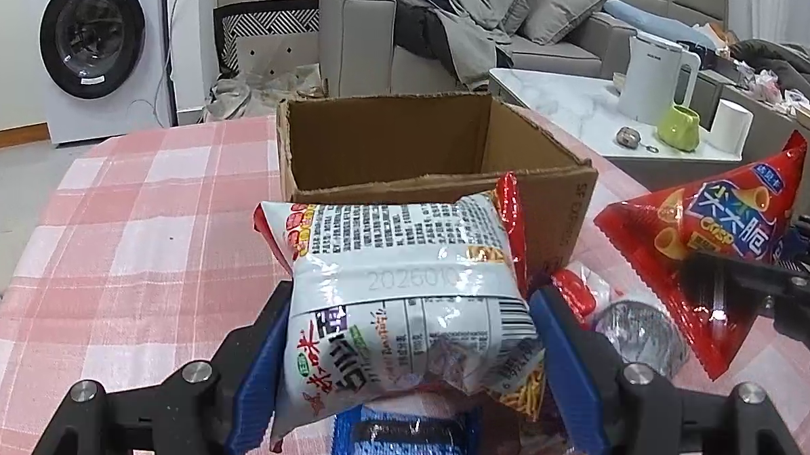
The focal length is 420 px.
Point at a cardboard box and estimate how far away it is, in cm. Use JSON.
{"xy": [379, 149], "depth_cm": 52.7}
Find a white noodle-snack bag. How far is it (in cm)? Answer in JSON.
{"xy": [405, 295], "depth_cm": 11.0}
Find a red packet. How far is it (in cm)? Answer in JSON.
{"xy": [736, 212], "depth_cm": 18.5}
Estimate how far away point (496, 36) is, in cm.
206.0
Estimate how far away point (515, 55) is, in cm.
199.8
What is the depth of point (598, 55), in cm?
227.9
